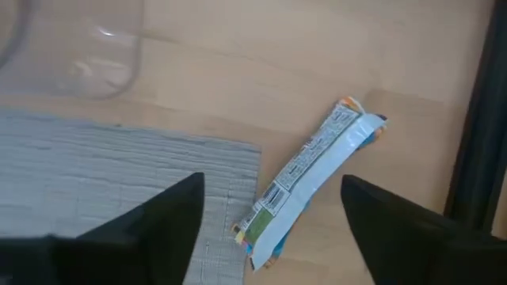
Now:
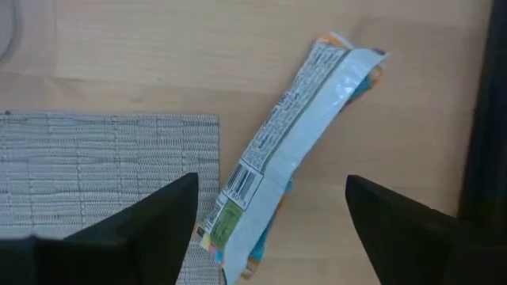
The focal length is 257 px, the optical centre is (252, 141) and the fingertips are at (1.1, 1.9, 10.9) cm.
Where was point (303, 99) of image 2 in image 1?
[325, 144]
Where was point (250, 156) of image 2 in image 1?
[282, 178]
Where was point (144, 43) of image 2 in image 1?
[216, 89]
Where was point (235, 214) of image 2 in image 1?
[267, 218]
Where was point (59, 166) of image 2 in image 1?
[144, 167]
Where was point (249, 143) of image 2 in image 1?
[282, 169]
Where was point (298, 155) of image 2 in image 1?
[317, 183]
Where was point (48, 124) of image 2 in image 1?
[144, 137]
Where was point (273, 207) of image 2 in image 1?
[294, 218]
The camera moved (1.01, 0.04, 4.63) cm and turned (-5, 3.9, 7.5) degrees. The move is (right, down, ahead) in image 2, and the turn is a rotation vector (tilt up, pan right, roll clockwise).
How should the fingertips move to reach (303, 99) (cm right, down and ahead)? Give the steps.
Same point in image 1: (325, 144)
Lens distortion: small
With the camera's turn undone = (325, 144) rotated by (5, -3.9, -7.5) degrees = (305, 113)
Parallax in y = 113 − 99 = 14 px
Pixels from centre = 113 − 141 = -28 px
Depth = (focal length × move down − pixels from centre × move ahead) / parallax = (257 × 0.04 − (-28) × 4.63) / 14 = (10.28 − (-129.64)) / 14 = 139.92 / 14 = 10.0 cm
Right of the camera = (x − centre x) × depth / focal length = (303 − 252) × 10.0 / 257 = 2.0 cm
Down from the camera = (y − centre y) × depth / focal length = (99 − 141) × 10.0 / 257 = -1.6 cm
Offset = (right, down, depth) − fingertips = (2.0, -1.6, 10.0) − (1.1, 1.9, 10.9) = (0.9, -3.5, -0.9) cm
Between the fingers? no
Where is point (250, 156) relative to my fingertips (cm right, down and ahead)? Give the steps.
Same point in image 1: (282, 178)
Lens distortion: small
With the camera's turn undone = (282, 178) rotated by (5, -3.9, -7.5) degrees = (267, 152)
Parallax in x = 267 − 250 = 17 px
Pixels from centre = 267 − 252 = 15 px
Depth = (focal length × move right − pixels from centre × move ahead) / parallax = (257 × 1.01 − 15 × 4.63) / 17 = (259.57 − 69.45) / 17 = 190.12 / 17 = 11.2 cm
Right of the camera = (x − centre x) × depth / focal length = (250 − 252) × 11.2 / 257 = -0.1 cm
Down from the camera = (y − centre y) × depth / focal length = (156 − 141) × 11.2 / 257 = 0.7 cm
Offset = (right, down, depth) − fingertips = (-0.1, 0.7, 11.2) − (1.1, 1.9, 10.9) = (-1.2, -1.2, 0.3) cm
Between the fingers? maybe
